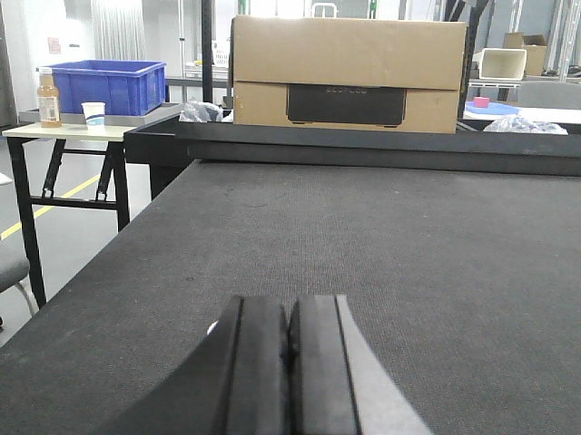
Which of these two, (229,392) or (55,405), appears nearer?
(229,392)

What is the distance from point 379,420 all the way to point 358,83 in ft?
3.063

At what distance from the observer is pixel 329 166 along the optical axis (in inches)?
34.34

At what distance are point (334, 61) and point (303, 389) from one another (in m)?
0.936

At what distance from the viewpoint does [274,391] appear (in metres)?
0.076

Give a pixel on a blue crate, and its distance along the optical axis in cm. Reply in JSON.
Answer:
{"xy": [110, 86], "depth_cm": 159.6}

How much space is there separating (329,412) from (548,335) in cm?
39.0

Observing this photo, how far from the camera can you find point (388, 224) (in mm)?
630

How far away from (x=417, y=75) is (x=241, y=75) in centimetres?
38.0

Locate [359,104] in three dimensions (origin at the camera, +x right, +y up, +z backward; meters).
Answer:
(0.150, 0.178, -0.852)

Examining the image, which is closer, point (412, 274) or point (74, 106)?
point (412, 274)

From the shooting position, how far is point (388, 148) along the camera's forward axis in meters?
0.837

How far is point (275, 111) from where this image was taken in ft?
2.826

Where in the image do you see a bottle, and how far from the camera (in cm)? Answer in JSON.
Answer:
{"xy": [48, 99], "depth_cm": 158.3}

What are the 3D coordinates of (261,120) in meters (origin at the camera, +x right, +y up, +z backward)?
(-0.035, 0.150, -0.868)

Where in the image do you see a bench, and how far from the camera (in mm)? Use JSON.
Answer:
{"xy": [54, 131], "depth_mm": 1555}

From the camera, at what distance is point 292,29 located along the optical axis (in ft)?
3.038

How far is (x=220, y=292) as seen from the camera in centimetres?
44.5

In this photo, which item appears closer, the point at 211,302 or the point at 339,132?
the point at 211,302

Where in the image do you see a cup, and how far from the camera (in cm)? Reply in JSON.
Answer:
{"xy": [93, 112], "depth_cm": 158.5}

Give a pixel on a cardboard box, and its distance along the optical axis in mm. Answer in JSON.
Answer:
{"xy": [349, 54], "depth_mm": 962}

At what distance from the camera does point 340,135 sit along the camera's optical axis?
84.6 cm
